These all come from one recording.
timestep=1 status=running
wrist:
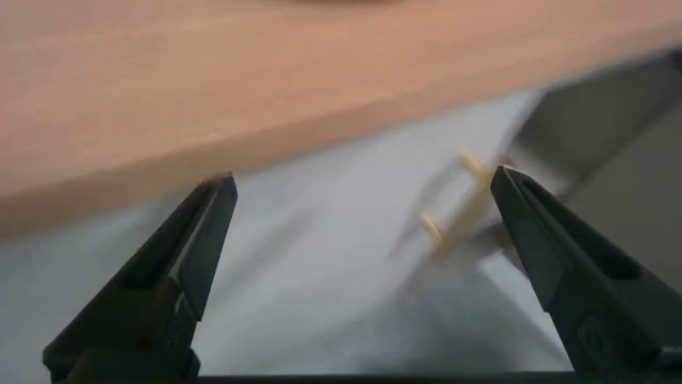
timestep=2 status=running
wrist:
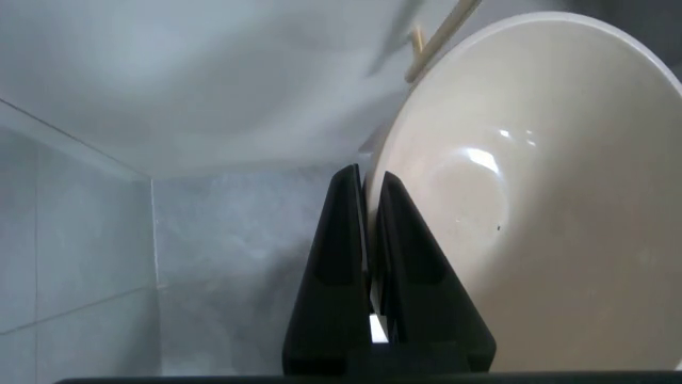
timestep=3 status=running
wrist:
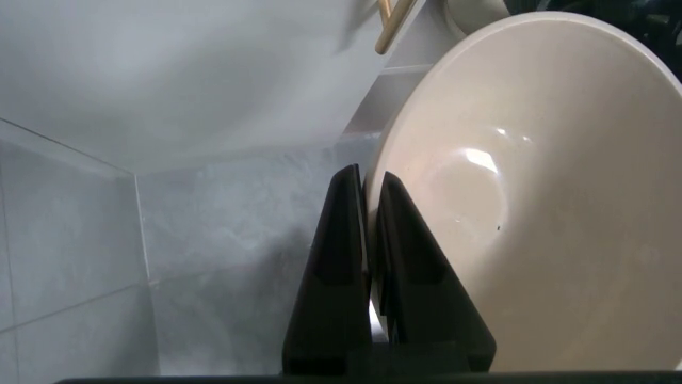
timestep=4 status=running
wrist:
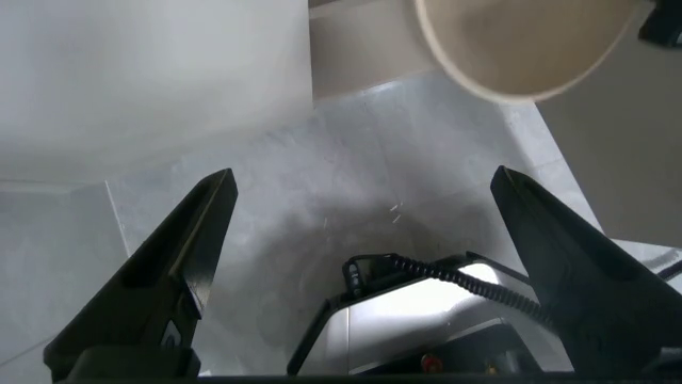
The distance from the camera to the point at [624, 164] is 20.8 in.
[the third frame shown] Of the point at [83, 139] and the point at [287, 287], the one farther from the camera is the point at [287, 287].
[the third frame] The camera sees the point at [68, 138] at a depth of 17.1 in.
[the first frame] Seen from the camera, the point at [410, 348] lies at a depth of 33.1 in.
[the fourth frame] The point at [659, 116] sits 17.7 in from the camera.
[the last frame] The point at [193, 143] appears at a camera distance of 23.1 in.
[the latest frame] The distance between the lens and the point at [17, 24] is 7.7 in.
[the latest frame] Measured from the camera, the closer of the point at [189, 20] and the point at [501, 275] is the point at [189, 20].
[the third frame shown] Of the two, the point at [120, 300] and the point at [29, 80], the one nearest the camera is the point at [29, 80].
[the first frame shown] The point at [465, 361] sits 32.7 in from the camera.
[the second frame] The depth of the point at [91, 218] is 20.6 in.
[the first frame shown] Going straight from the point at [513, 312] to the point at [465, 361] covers 7.7 in.
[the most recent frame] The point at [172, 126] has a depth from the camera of 18.1 in.
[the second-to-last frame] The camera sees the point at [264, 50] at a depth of 12.6 in.
